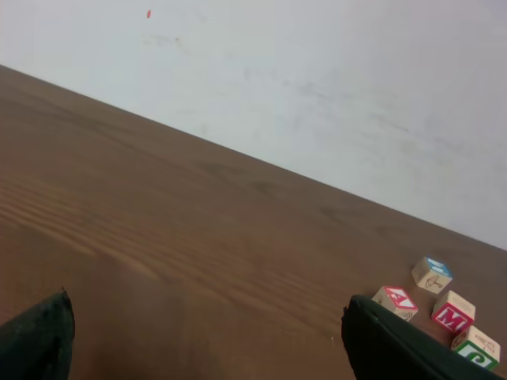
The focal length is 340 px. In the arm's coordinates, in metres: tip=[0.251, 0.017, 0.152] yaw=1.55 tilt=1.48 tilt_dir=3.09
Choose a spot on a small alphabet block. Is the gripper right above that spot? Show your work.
Small alphabet block: at (393, 299)
Where the gripper would land: below the image
Offset right in the image: about 0.247 m
Offset up in the image: about 0.180 m
Image right, in the arm's axes = (cos(yaw), sin(yaw)) = (cos(1.55), sin(1.55)) = (0.021, 1.000)
Image up, in the arm's axes = (-sin(yaw), cos(yaw)) = (-1.000, 0.021)
Move = offset right * image right + offset up * image up = 0.247 * (0.021, 1.000) + 0.180 * (-1.000, 0.021) = (-0.175, 0.251) m
Target = tip + move = (0.251, 0.017) + (-0.175, 0.251) = (0.076, 0.268) m
Distance to move = sqrt((-0.175)^2 + 0.251^2) = 0.306 m
Lined up (within 0.02 m)? 0.306 >= 0.02, so no
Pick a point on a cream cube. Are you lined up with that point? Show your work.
Cream cube: at (431, 273)
Where the gripper would land: below the image
Offset right in the image: about 0.343 m
Offset up in the image: about 0.250 m
Image right, in the arm's axes = (cos(yaw), sin(yaw)) = (cos(1.55), sin(1.55)) = (0.021, 1.000)
Image up, in the arm's axes = (-sin(yaw), cos(yaw)) = (-1.000, 0.021)
Move = offset right * image right + offset up * image up = 0.343 * (0.021, 1.000) + 0.250 * (-1.000, 0.021) = (-0.243, 0.348) m
Target = tip + move = (0.251, 0.017) + (-0.243, 0.348) = (0.008, 0.365) m
Distance to move = sqrt((-0.243)^2 + 0.348^2) = 0.424 m
Lined up (within 0.02 m)? 0.424 >= 0.02, so no
